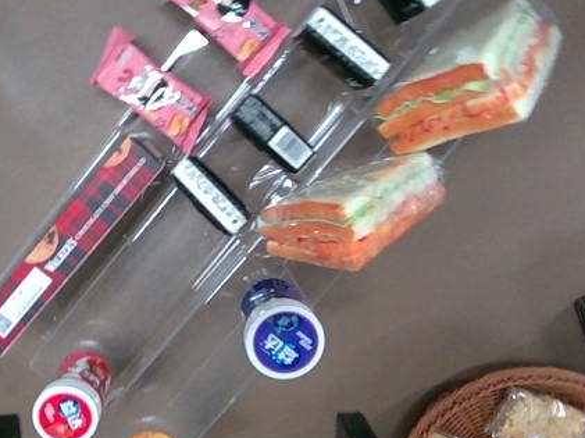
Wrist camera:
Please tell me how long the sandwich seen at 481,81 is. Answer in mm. 147 mm
